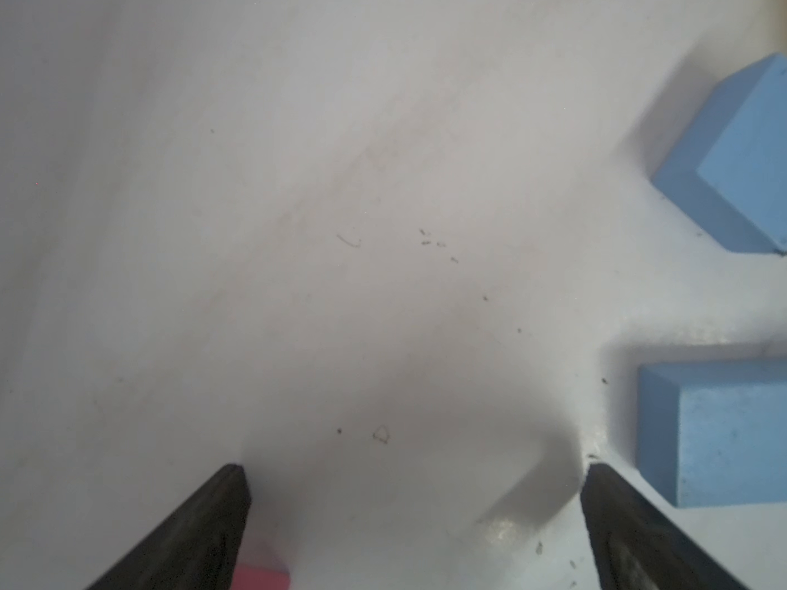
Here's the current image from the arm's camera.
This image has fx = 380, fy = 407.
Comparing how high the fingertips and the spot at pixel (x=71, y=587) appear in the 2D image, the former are higher.
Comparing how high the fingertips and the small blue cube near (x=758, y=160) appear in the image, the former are lower.
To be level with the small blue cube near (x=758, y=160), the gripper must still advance 2.0 cm.
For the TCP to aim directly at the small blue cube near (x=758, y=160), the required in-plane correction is 7.3 cm to the right and 7.2 cm up.
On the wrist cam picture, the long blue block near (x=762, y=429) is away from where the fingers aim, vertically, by 2.0 cm up.
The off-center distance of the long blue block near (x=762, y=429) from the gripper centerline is 7.9 cm to the right.
